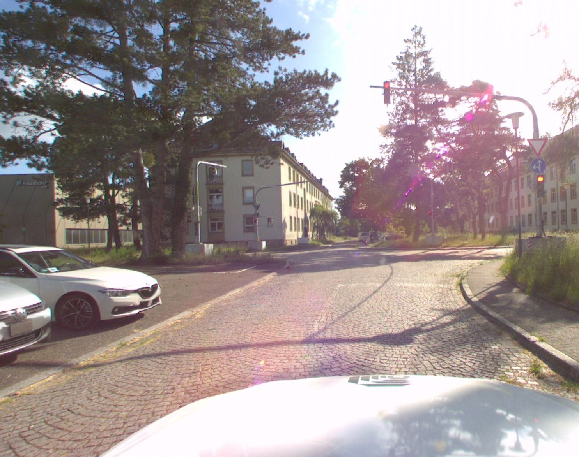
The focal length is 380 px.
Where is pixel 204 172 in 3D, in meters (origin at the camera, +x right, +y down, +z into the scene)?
(-10.00, -6.90, 51.11)

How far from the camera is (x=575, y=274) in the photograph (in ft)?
22.0

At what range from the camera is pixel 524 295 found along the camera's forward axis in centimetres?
732

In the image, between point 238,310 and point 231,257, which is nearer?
point 238,310

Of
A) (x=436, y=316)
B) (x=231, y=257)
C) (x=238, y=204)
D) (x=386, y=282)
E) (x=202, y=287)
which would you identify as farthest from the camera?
(x=238, y=204)

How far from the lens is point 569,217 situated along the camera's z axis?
47.1 m

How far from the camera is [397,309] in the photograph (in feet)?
24.3

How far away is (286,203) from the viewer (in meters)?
51.6

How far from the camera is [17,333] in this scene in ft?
18.3

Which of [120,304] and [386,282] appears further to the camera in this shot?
[386,282]

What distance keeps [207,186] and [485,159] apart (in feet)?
110

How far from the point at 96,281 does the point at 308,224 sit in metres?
61.9

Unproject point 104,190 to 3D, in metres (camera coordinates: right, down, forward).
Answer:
(-17.61, -3.73, 42.70)

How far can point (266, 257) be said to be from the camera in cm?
2086

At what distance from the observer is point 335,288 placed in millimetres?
10589

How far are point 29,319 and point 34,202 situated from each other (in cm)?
5730

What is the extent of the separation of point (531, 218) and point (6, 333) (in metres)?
72.0

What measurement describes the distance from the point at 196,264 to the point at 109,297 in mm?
13522

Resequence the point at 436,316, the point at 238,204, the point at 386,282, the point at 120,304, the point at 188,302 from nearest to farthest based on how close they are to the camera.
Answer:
the point at 436,316 < the point at 120,304 < the point at 188,302 < the point at 386,282 < the point at 238,204

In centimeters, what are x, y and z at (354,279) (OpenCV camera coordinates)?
(220, 167, 1239)

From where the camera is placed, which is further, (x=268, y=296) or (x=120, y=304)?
(x=268, y=296)

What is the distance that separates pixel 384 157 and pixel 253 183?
667 inches

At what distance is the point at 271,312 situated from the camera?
25.7ft
